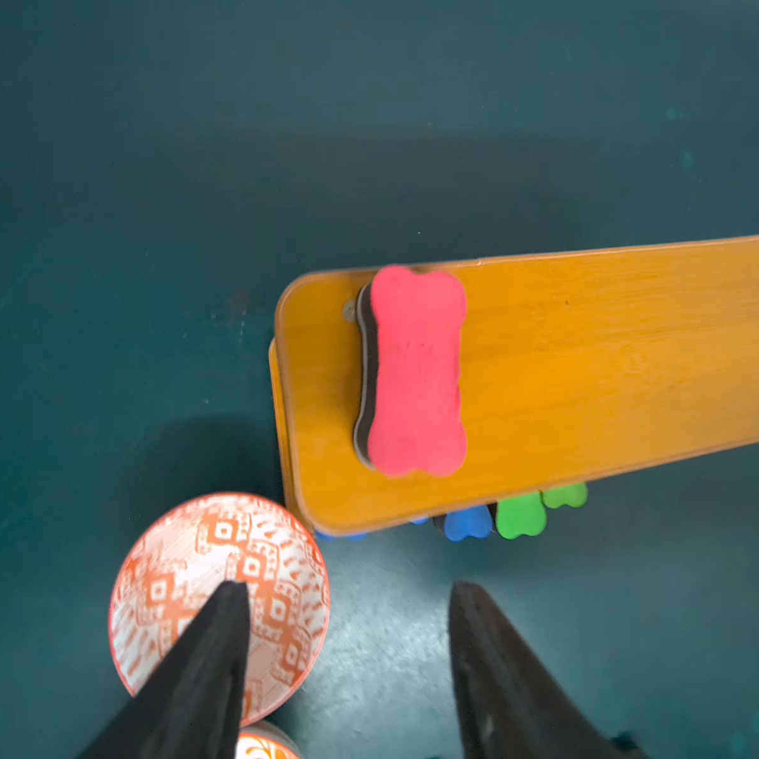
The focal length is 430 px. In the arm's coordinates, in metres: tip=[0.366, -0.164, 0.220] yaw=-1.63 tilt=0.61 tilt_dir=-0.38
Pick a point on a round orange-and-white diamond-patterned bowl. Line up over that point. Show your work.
Round orange-and-white diamond-patterned bowl: at (228, 536)
Where the gripper would land: (312, 530)
Offset right in the picture: about -0.039 m
Offset up in the picture: about -0.030 m
Picture right, in the arm's axes = (cos(yaw), sin(yaw)) = (cos(-1.63), sin(-1.63)) = (-0.059, -0.998)
Picture up, in the arm's axes = (-sin(yaw), cos(yaw)) = (0.998, -0.059)
Move = offset right * picture right + offset up * picture up = -0.039 * (-0.059, -0.998) + (-0.030) * (0.998, -0.059) = (-0.028, 0.041) m
New position = tip + move = (0.366, -0.164) + (-0.028, 0.041) = (0.338, -0.123) m
Distance to move = sqrt((-0.028)^2 + 0.041^2) = 0.050 m
Lined up to begin with (within 0.02 m)? 0.050 >= 0.02, so no
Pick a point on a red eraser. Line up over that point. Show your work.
Red eraser: at (409, 436)
Where the gripper would land: (312, 530)
Offset right in the picture: about 0.032 m
Offset up in the picture: about 0.034 m
Picture right, in the arm's axes = (cos(yaw), sin(yaw)) = (cos(-1.63), sin(-1.63)) = (-0.059, -0.998)
Picture up, in the arm's axes = (-sin(yaw), cos(yaw)) = (0.998, -0.059)
Move = offset right * picture right + offset up * picture up = 0.032 * (-0.059, -0.998) + 0.034 * (0.998, -0.059) = (0.032, -0.034) m
New position = tip + move = (0.366, -0.164) + (0.032, -0.034) = (0.398, -0.198) m
Distance to move = sqrt(0.032^2 + (-0.034)^2) = 0.047 m
Lined up to begin with (within 0.02 m)? 0.047 >= 0.02, so no
